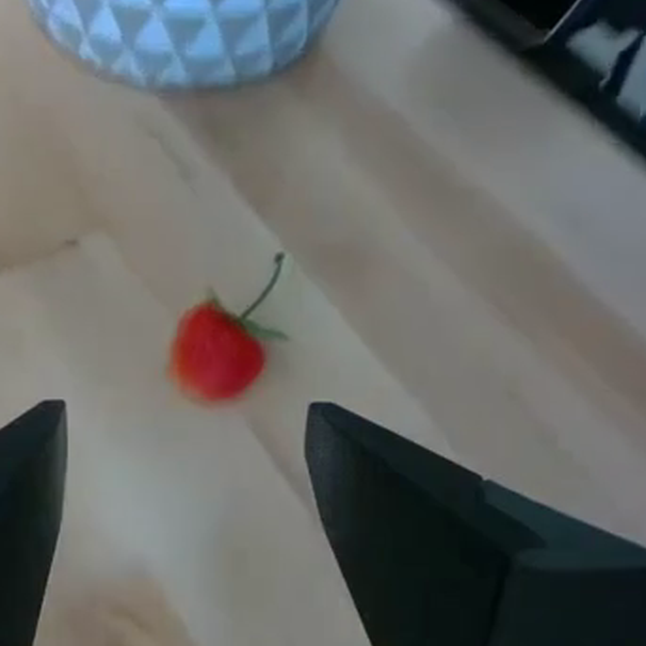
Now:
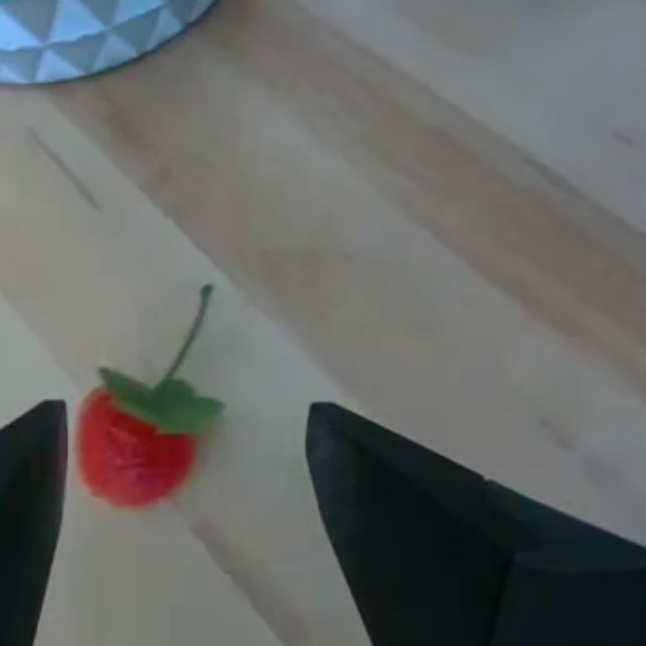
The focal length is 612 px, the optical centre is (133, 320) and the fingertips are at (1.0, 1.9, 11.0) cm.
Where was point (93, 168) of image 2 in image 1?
[191, 158]
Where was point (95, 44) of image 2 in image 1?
[212, 64]
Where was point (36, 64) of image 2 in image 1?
[161, 70]
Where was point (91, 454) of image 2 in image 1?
[187, 355]
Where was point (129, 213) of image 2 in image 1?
[218, 196]
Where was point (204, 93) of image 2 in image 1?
[282, 124]
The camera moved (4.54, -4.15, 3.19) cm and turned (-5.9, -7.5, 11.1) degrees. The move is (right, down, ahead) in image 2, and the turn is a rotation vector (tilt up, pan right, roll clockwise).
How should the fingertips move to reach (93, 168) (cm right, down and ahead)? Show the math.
Same point in image 1: (191, 158)
Lens distortion: small
Corrected for the turn = (191, 158) rotated by (5.9, 7.5, -11.1) degrees = (236, 68)
Parallax in x = 236 - 93 = 143 px
Pixels from centre = 236 - 133 = 103 px
Depth = (focal length · move right - pixels from centre · move ahead) / parallax = (612 · 4.54 - 103 · 3.19) / 143 = (2778.48 - 328.57) / 143 = 2449.91 / 143 = 17.1 cm
Right of the camera = (x - centre x) · depth / focal length = (93 - 133) · 17.1 / 612 = -1.1 cm
Down from the camera = (y - centre y) · depth / focal length = (168 - 320) · 17.1 / 612 = -4.2 cm
From the fingertips = (right, down, depth) - fingertips = (-1.1, -4.2, 17.1) - (1.0, 1.9, 11.0) = (-2.1, -6.1, 6.1) cm
Between the fingers? no
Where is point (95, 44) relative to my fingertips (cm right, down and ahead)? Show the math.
Same point in image 1: (212, 64)
Lens distortion: small
Corrected for the turn = (212, 64) rotated by (5.9, 7.5, -11.1) degrees = (240, -39)
Parallax in x = 240 - 95 = 145 px
Pixels from centre = 240 - 133 = 107 px
Depth = (focal length · move right - pixels from centre · move ahead) / parallax = (612 · 4.54 - 107 · 3.19) / 145 = (2778.48 - 341.33) / 145 = 2437.15 / 145 = 16.8 cm
Right of the camera = (x - centre x) · depth / focal length = (95 - 133) · 16.8 / 612 = -1.0 cm
Down from the camera = (y - centre y) · depth / focal length = (44 - 320) · 16.8 / 612 = -7.6 cm
From the fingertips = (right, down, depth) - fingertips = (-1.0, -7.6, 16.8) - (1.0, 1.9, 11.0) = (-2.0, -9.5, 5.8) cm
Between the fingers? no
